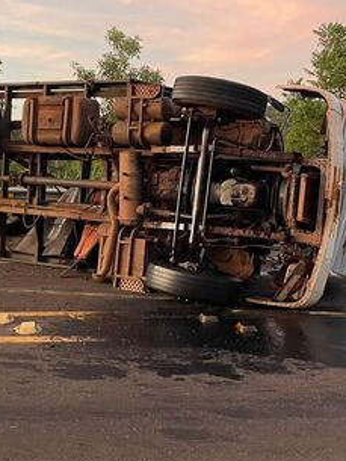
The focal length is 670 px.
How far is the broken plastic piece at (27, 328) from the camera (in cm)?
521.1
